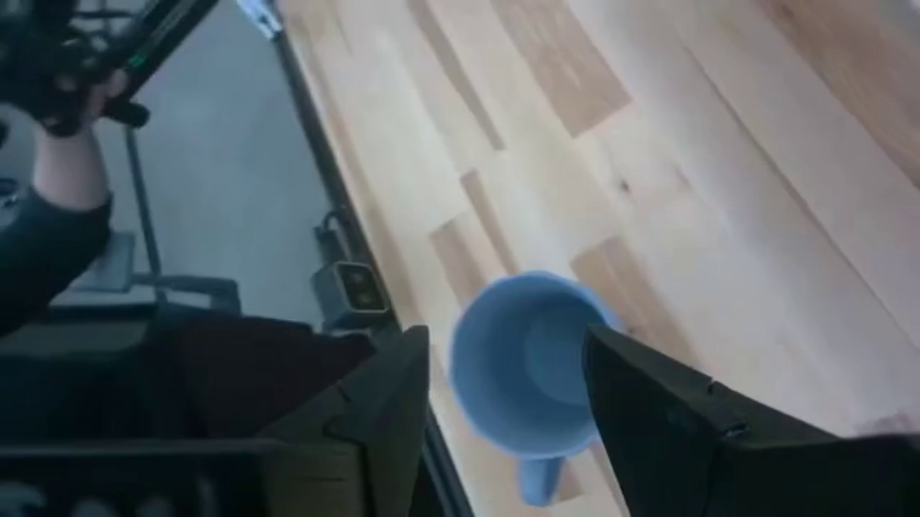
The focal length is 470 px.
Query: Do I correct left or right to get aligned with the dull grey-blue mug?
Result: right
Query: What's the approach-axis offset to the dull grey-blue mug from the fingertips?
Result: 6.1 inches
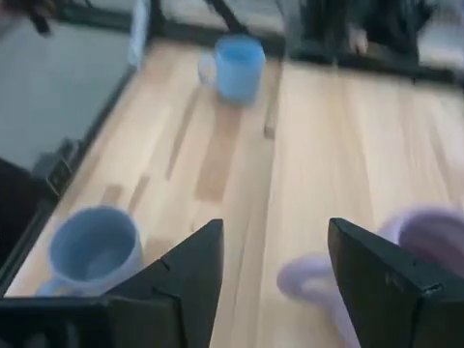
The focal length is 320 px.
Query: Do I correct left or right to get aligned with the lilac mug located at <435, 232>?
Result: right
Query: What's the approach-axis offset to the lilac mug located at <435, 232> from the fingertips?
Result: 3.3 inches
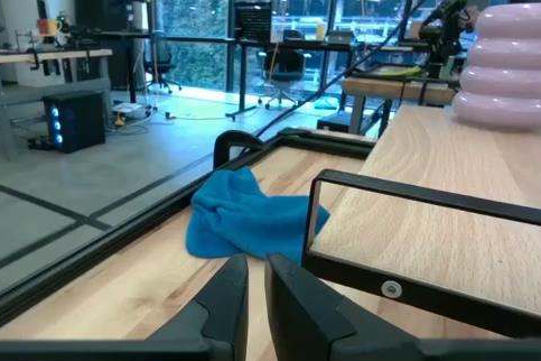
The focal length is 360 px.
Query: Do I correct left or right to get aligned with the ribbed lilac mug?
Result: right
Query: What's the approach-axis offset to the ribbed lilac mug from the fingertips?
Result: 9.9 inches
